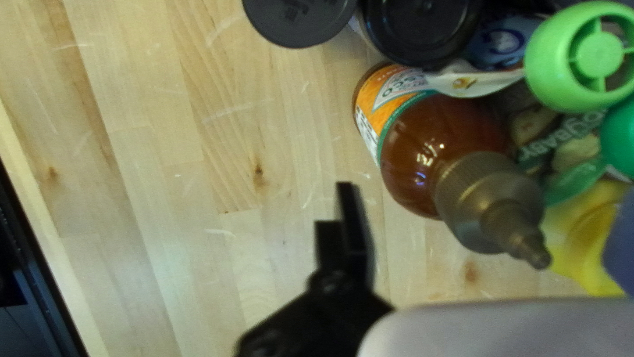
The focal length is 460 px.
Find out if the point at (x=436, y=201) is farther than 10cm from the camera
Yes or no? yes
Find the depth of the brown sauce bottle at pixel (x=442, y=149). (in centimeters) 17.5cm
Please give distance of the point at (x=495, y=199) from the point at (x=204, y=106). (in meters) 0.193m
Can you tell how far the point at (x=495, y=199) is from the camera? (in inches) 5.8in
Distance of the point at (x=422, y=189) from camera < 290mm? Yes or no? yes
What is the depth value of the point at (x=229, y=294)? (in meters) 0.340m
